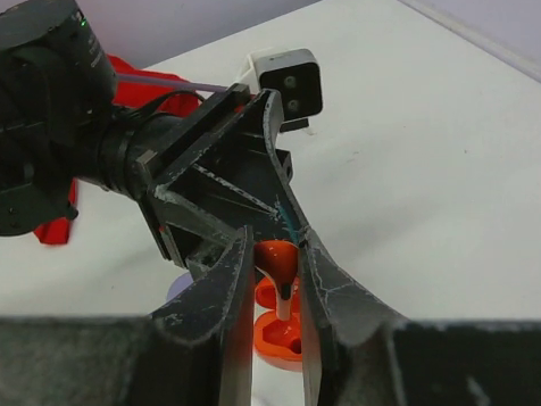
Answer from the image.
Question: Tell me the distance from the viewpoint to the point at <421, 133>. No need to be exact.
Answer: 48 cm

Question: Now determine: the point at <136, 306> or the point at <297, 328>, which is farther from the camera?
Answer: the point at <136, 306>

Question: What is the distance between the camera and the point at <276, 204>? No need to be exact.
Answer: 21 cm

Question: Depth comparison between the point at <383, 36> and the point at <68, 309>: which is farther?
Answer: the point at <383, 36>

Question: distance camera the point at <522, 255>
No need to be exact.
Answer: 37 cm

